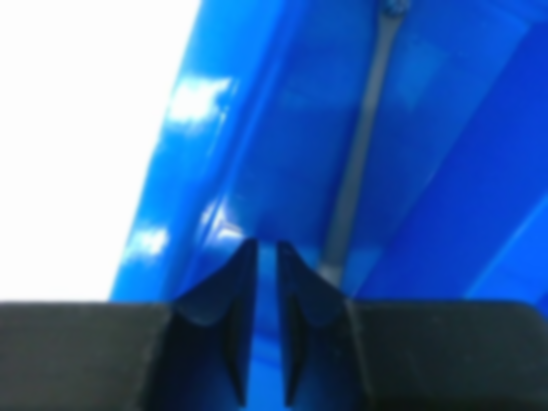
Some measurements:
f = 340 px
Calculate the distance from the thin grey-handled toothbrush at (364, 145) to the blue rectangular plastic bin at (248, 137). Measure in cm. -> 4.7 cm.
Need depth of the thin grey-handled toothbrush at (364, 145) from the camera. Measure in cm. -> 13.7 cm.
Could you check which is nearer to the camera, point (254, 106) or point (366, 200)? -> Point (254, 106).
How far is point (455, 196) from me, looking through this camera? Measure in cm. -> 12.8 cm.
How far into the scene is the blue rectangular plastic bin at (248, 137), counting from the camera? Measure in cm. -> 13.5 cm.
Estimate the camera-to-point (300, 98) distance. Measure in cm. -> 13.3 cm.
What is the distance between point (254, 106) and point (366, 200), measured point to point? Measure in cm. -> 6.4 cm.
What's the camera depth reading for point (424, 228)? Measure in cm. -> 13.8 cm.
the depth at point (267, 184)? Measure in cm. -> 14.5 cm.
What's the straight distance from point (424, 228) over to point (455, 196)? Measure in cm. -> 1.8 cm.
